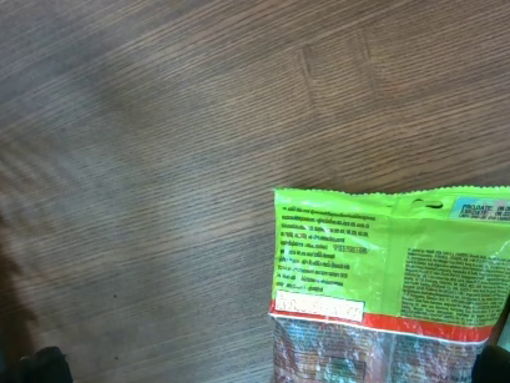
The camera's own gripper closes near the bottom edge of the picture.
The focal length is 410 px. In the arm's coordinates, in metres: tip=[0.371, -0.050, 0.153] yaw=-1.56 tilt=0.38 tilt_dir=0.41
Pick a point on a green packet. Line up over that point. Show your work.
Green packet: pixel (399, 262)
Going straight down, the gripper lands at: (310, 261)
Gap right in the picture ~ 0.049 m
Gap up in the picture ~ 0.001 m
Picture right, in the arm's axes = (cos(yaw), sin(yaw)) = (cos(-1.56), sin(-1.56)) = (0.011, -1.000)
Picture up, in the arm's axes = (-sin(yaw), cos(yaw)) = (1.000, 0.011)
Move = gap right * picture right + gap up * picture up = 0.049 * (0.011, -1.000) + 0.001 * (1.000, 0.011) = (0.002, -0.049) m
New position = tip + move = (0.371, -0.050) + (0.002, -0.049) = (0.373, -0.099) m
Distance to move = sqrt(0.002**2 + (-0.049)**2) = 0.049 m
Lined up before the move (within 0.02 m)? 0.049 >= 0.02, so no
